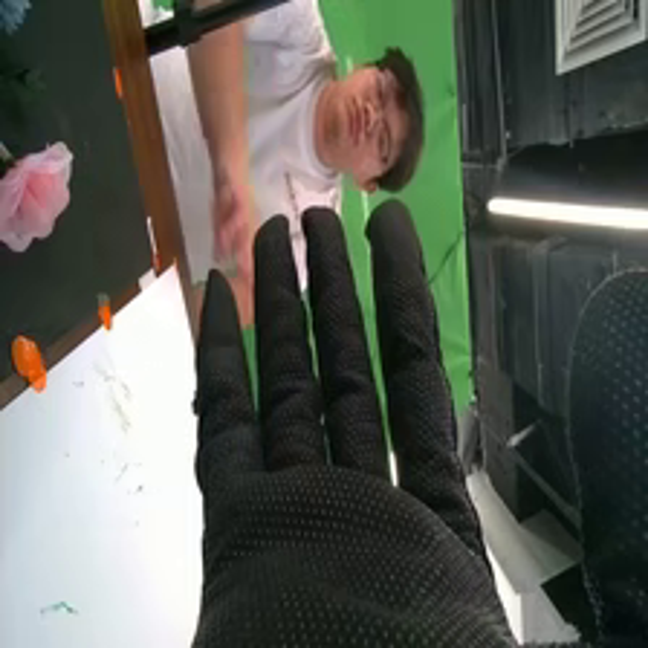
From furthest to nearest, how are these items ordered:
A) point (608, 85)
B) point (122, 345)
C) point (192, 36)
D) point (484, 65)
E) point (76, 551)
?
point (484, 65)
point (608, 85)
point (192, 36)
point (122, 345)
point (76, 551)

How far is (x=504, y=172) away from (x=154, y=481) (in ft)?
8.373

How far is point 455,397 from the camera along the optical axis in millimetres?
1600

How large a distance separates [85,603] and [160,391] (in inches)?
6.21

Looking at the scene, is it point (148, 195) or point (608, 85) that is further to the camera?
point (608, 85)

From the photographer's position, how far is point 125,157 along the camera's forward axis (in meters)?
0.333

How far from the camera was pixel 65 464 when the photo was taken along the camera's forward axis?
0.639 ft

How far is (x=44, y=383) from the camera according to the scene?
7.46 inches

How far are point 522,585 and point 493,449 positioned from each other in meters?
0.677

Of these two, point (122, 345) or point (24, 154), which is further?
point (122, 345)

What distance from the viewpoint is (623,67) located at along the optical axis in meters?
1.635

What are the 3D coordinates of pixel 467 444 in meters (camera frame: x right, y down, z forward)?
(1.349, 0.659, 3.131)

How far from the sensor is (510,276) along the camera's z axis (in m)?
2.266

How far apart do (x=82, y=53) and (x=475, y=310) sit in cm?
274.9

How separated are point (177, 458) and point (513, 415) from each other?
2627 millimetres

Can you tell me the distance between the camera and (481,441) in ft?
10.310

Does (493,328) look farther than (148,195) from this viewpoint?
Yes

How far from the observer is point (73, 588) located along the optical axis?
18.6 centimetres

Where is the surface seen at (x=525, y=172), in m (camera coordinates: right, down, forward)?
(1.318, -0.562, 2.158)

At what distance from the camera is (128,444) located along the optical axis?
0.265 m

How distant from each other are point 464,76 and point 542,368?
1371 millimetres

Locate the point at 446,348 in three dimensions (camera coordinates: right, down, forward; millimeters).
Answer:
(572, 70, 1553)

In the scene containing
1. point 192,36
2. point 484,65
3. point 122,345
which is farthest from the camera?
point 484,65
